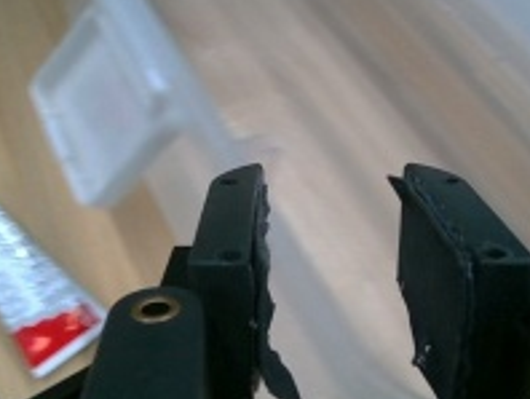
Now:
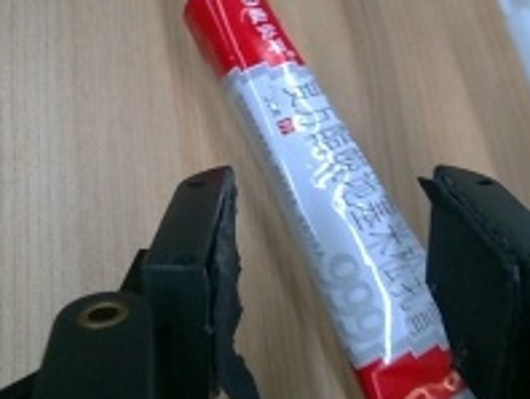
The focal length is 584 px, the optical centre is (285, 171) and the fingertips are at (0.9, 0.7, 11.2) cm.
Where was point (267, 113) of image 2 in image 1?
out of view
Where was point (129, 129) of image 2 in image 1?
out of view
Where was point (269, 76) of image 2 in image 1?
out of view
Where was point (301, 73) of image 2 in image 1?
out of view
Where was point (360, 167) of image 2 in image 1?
[7, 223]
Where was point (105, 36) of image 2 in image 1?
out of view
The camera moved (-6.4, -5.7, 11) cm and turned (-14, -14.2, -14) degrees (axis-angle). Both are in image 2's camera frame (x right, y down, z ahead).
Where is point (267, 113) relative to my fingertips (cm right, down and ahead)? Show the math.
Same point in image 1: out of view, so can't triangulate
Estimated depth ≈ 13.6 cm
Right of the camera = (x − centre x) × depth ÷ focal length = (267 − 285) × 13.6 ÷ 584 = -0.4 cm
Down from the camera = (y − centre y) × depth ÷ focal length = (113 − 171) × 13.6 ÷ 584 = -1.4 cm
From the fingertips = (right, down, depth) − fingertips = (-0.4, -1.4, 13.6) − (0.9, 0.7, 11.2) = (-1.3, -2.1, 2.4) cm
Would closing now pinch that exact spot? no
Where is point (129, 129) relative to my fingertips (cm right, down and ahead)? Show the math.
Same point in image 1: out of view, so can't triangulate
Estimated depth ≈ 15.1 cm
Right of the camera = (x − centre x) × depth ÷ focal length = (129 − 285) × 15.1 ÷ 584 = -4.0 cm
Down from the camera = (y − centre y) × depth ÷ focal length = (129 − 171) × 15.1 ÷ 584 = -1.1 cm
From the fingertips = (right, down, depth) − fingertips = (-4.0, -1.1, 15.1) − (0.9, 0.7, 11.2) = (-4.9, -1.8, 3.9) cm
Would closing now pinch that exact spot? no
